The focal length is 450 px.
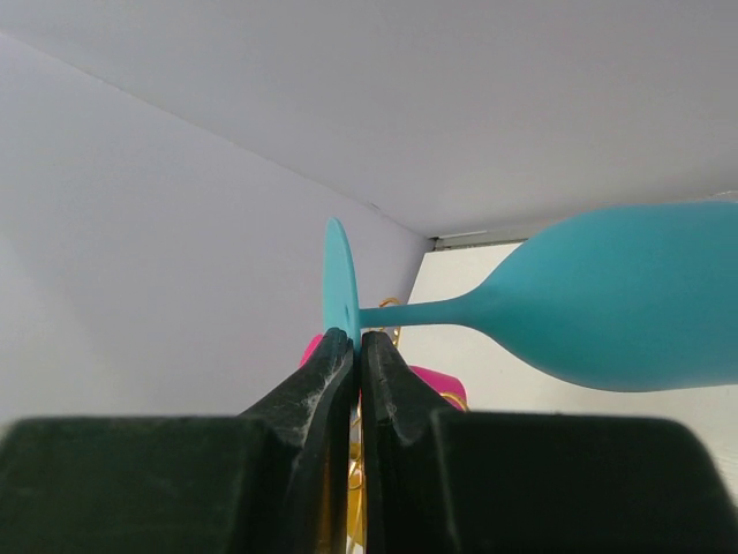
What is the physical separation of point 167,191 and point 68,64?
0.874 ft

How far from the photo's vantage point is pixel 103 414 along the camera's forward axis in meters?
0.03

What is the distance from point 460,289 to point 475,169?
28.9cm

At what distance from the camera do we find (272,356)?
3.115 feet

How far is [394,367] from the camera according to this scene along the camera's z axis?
10.0 centimetres

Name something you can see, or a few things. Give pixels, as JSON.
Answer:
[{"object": "bowl", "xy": [634, 294]}]

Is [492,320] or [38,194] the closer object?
[492,320]

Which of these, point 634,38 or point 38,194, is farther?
point 38,194

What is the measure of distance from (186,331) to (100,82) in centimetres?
47.8

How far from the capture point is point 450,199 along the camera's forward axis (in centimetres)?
82.3

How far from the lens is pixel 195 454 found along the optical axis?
0.105 feet

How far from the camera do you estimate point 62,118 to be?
2.551 ft

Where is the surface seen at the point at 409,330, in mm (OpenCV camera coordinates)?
(96, 126, 999)

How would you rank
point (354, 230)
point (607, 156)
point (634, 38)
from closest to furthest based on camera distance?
point (634, 38) < point (607, 156) < point (354, 230)

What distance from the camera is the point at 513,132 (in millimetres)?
549

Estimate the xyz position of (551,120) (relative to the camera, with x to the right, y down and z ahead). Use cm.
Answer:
(20.7, -17.0, 50.0)

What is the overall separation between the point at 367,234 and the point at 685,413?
0.70 metres

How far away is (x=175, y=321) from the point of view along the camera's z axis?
2.840 ft
